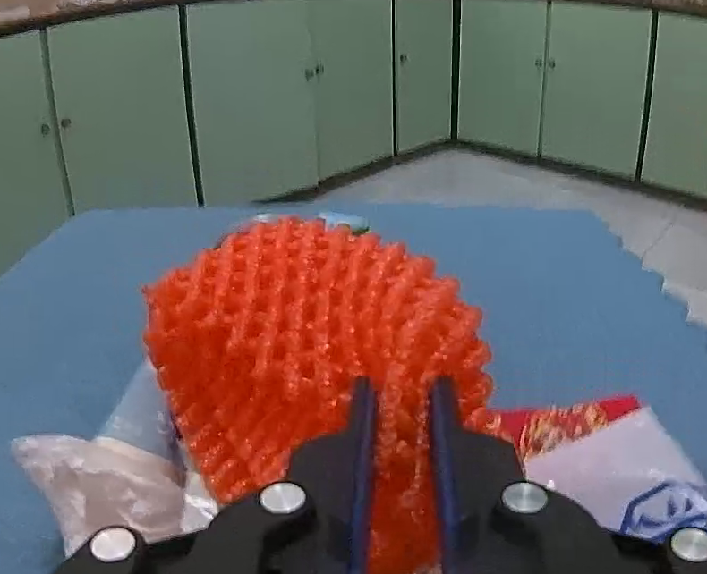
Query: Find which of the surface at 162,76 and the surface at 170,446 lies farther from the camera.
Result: The surface at 162,76
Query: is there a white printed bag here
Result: Yes
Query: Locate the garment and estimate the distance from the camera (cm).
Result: Garment not visible
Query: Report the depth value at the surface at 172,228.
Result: 50.8 cm
